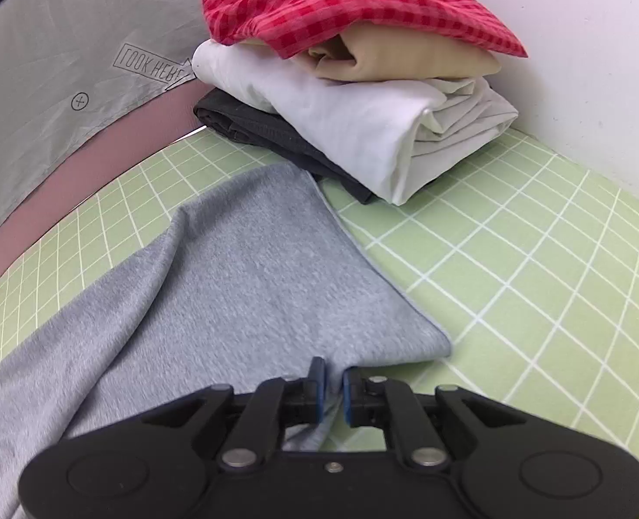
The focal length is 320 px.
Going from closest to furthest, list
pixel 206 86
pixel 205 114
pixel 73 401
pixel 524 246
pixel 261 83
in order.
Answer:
pixel 73 401
pixel 524 246
pixel 261 83
pixel 205 114
pixel 206 86

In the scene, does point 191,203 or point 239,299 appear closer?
point 239,299

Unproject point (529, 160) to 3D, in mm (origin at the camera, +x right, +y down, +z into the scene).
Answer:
(232, -117, 296)

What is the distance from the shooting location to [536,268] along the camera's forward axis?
0.659 ft

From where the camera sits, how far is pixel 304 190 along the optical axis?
282 millimetres

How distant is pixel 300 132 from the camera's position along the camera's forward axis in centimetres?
24.4

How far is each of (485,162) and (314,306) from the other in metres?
0.238

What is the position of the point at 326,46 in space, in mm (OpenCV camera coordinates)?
(3, -146, 187)

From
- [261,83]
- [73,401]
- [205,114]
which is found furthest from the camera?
[205,114]

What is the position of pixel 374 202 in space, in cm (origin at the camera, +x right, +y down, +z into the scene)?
(4.6, -4.9, 26.9)

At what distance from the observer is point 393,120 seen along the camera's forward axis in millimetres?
185

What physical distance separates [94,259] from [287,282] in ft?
0.735

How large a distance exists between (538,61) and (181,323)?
1.462 ft

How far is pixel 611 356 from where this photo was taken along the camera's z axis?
5.62 inches

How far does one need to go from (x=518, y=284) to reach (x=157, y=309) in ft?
0.860

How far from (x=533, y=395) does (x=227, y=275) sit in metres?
0.219

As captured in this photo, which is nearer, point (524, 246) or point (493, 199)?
point (524, 246)

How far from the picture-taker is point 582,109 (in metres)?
0.246

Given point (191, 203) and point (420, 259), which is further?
point (191, 203)

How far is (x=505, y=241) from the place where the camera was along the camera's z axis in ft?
0.728

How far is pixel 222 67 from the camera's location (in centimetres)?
29.6

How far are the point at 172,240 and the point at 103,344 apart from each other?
0.332 feet

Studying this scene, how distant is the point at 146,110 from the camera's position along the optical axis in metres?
0.396
